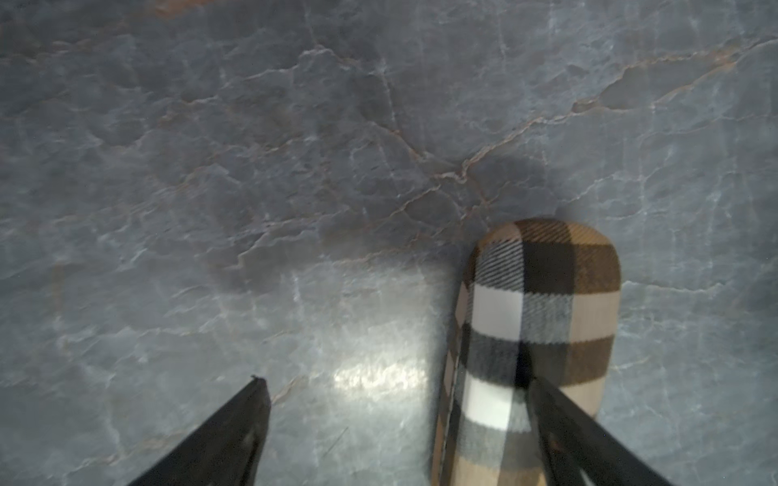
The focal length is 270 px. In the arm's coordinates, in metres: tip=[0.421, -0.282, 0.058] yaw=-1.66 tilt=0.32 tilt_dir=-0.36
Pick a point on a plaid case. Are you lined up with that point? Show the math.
Plaid case: at (543, 320)
Where the gripper would land: (385, 338)
Offset right in the image ≈ 0.053 m
Offset up in the image ≈ 0.023 m
Image right, in the arm's axes = (cos(yaw), sin(yaw)) = (cos(-1.66), sin(-1.66)) = (-0.089, -0.996)
Image up, in the arm's axes = (-sin(yaw), cos(yaw)) = (0.996, -0.089)
Move = offset right × image right + offset up × image up = 0.053 × (-0.089, -0.996) + 0.023 × (0.996, -0.089) = (0.018, -0.055) m
Goal = tip + move = (0.421, -0.282) + (0.018, -0.055) = (0.439, -0.337) m
Length of the move = √(0.018² + (-0.055)²) = 0.058 m
Lined up (within 0.02 m)? 0.058 ≥ 0.02, so no
